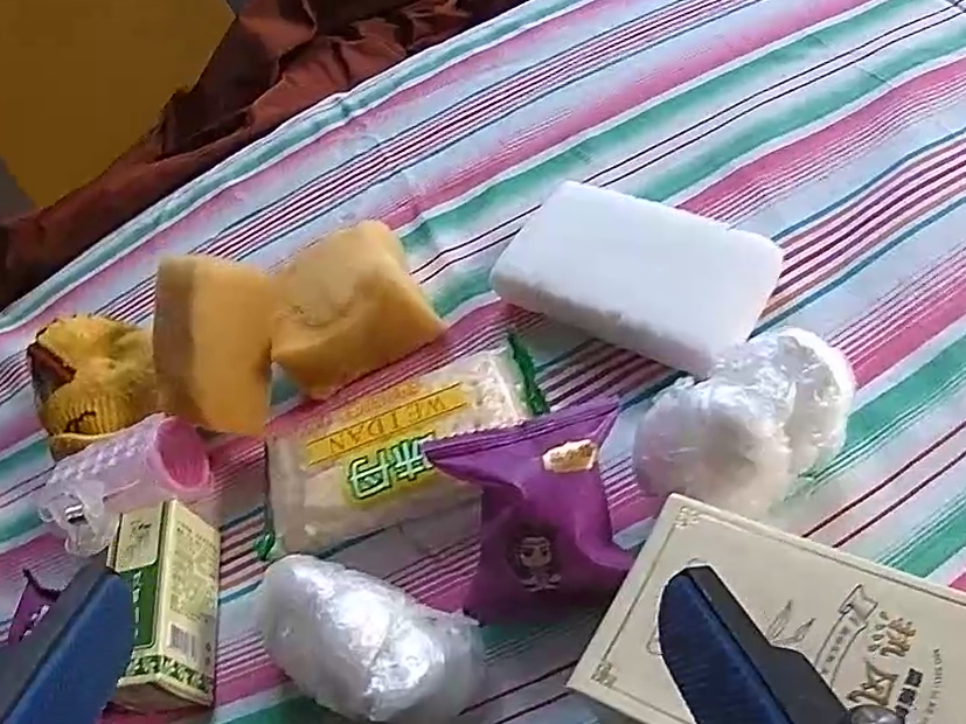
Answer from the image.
[request] After the square yellow sponge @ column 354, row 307 and the white foam block @ column 659, row 282 trade places, the square yellow sponge ends up on which side of where it started in the image, right or left?
[reply] Right.
[request] Seen from the camera, does reaching the square yellow sponge from its left put the hand between the purple packet @ column 549, row 550 and the square yellow sponge?
[reply] No.
[request] A helper must lay a rope straight from the camera to one object. Which requires the shortest rope, the purple packet @ column 549, row 550 or the square yellow sponge?
[reply] The purple packet.
[request] If the square yellow sponge and the purple packet @ column 549, row 550 were lined up directly in front of the lens without changing how far each is from it, which would be at least partly hidden, the square yellow sponge or the purple packet @ column 549, row 550?
[reply] The square yellow sponge.
[request] The box @ column 938, row 655 lands on which side, right or left, if the image is flipped side-to-side?
[reply] Left.
[request] Would a gripper starting at the left edge of the image have less or more risk of hitting the white foam block @ column 659, row 282 than one at the right edge?
[reply] Less.
